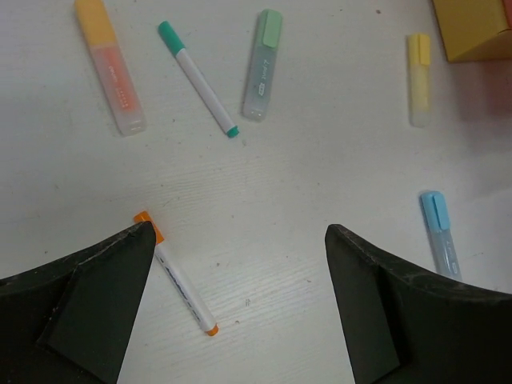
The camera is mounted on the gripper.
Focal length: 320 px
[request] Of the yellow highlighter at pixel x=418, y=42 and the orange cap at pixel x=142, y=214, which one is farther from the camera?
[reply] the yellow highlighter
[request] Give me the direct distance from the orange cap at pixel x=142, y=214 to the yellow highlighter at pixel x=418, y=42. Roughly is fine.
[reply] About 378 millimetres, straight-line.
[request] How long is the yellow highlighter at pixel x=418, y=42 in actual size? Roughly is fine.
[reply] About 114 millimetres, I think.
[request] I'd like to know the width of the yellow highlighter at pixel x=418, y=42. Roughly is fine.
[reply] Around 23 millimetres across.
